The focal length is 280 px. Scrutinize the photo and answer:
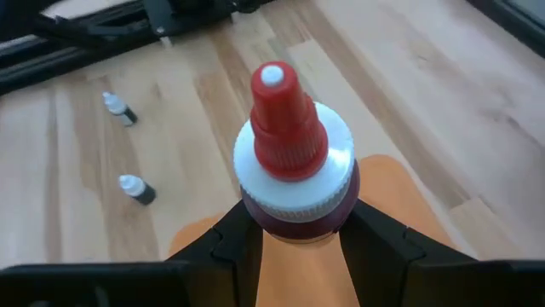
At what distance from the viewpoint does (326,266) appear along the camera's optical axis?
24.5 centimetres

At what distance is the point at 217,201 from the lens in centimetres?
28.2

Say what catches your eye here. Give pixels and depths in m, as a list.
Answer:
- white cap (335,162): 0.070 m

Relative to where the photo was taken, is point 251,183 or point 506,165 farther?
point 506,165

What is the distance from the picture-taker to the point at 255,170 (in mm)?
70

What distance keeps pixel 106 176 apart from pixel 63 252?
83 mm

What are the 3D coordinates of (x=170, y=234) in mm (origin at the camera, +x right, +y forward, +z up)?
(-101, 270, -76)

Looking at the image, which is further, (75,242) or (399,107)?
(399,107)

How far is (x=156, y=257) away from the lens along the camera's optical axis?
0.853ft

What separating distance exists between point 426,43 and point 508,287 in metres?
0.40

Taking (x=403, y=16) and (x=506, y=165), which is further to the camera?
(x=403, y=16)

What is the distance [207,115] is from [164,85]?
82 millimetres

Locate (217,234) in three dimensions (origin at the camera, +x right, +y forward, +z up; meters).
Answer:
(-0.015, 0.071, -0.020)

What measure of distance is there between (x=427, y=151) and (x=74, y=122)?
417mm

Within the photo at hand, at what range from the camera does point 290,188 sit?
68 mm

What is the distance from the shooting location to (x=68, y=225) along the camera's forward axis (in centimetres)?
28.1

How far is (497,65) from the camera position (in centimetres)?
33.4

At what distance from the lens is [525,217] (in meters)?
0.25
